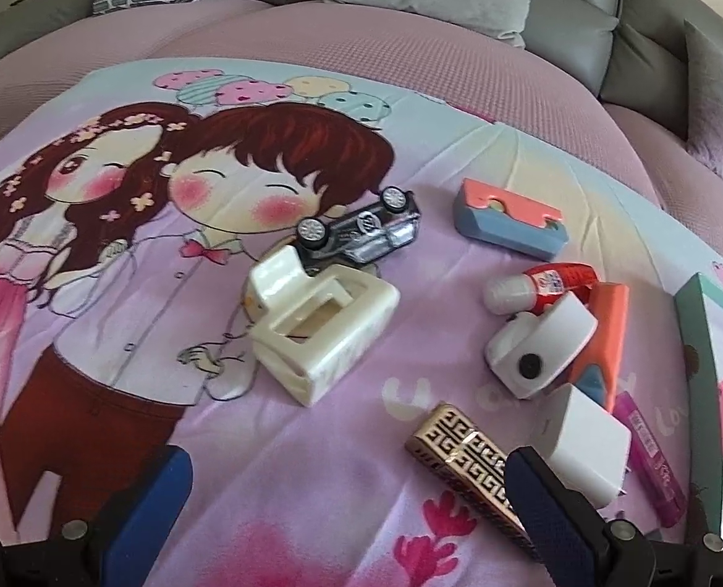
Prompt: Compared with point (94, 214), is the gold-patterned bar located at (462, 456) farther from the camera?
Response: No

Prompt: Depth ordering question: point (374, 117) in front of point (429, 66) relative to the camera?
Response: Yes

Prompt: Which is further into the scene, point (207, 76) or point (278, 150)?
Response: It would be point (207, 76).

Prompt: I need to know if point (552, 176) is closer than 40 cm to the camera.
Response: Yes

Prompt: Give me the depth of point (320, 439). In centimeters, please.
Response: It's about 13.3 cm away.

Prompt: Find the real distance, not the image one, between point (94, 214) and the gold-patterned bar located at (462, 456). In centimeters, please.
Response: My estimate is 22.9 cm.

